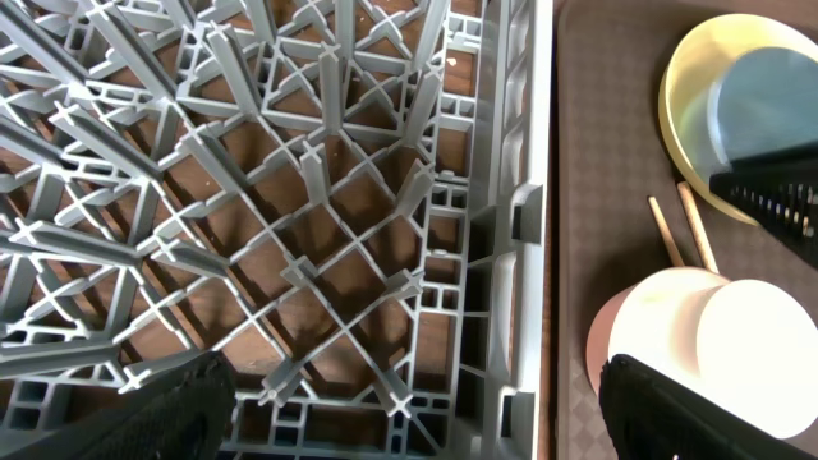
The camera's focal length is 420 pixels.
[request] To protect a centred gripper from the smooth white cup located at [722, 326], on which side should a bumper pad go, right or left?
[reply] right
[request] Is the smooth white cup located at [722, 326] farther from the left or right edge of the photo?
[reply] left
[request] If the camera had to face away from the pale pink bowl located at [597, 348], which way would it rotate, left or right?
[reply] left
[request] If you had to point to where the pale pink bowl located at [597, 348] is, would you point left or right of centre?
[reply] right
